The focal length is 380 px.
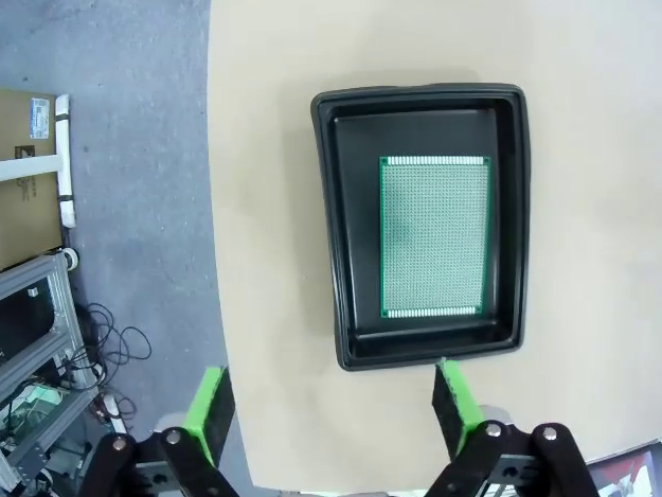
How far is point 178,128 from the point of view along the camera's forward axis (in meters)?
1.091

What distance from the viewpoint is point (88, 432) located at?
4.837ft

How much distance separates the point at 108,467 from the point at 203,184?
3.714 ft

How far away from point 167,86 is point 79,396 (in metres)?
1.181

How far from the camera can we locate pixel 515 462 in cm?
8.3

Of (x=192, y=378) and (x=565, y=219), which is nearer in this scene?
(x=565, y=219)

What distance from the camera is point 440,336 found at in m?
0.276

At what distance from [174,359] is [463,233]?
1324 millimetres

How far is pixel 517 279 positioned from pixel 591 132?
134 mm

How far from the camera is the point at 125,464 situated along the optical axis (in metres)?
0.085

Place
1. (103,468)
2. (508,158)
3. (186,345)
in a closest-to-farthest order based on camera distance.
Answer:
1. (103,468)
2. (508,158)
3. (186,345)

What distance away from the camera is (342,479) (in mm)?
337

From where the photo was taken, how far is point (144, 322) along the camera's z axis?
50.41 inches

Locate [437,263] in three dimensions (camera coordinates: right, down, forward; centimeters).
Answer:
(7.8, 1.1, 27.1)

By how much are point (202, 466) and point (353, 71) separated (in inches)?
9.47

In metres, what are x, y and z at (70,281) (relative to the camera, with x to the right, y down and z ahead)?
(-1.037, 0.126, 1.265)

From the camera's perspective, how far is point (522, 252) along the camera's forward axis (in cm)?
23.8

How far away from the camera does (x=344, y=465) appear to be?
13.03 inches

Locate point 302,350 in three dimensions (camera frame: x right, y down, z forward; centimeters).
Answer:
(-2.3, 8.1, 29.7)

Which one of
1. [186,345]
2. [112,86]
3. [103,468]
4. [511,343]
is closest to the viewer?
[103,468]

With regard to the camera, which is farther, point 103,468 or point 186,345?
point 186,345

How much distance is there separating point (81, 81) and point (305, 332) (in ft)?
4.391
